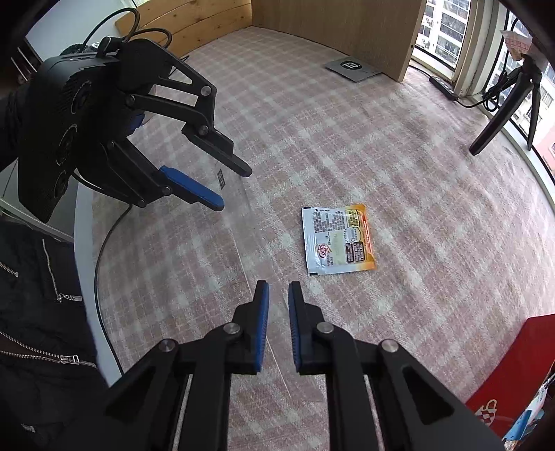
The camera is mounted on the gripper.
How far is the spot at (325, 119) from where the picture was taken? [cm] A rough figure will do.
23 centimeters

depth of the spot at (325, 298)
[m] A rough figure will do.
0.17 meters

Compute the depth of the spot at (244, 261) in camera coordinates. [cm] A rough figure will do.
20 centimeters

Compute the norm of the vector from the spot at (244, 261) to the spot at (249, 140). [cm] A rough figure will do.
15 centimeters

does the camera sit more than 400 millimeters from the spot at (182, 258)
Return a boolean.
false

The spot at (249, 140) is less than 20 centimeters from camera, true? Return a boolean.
false

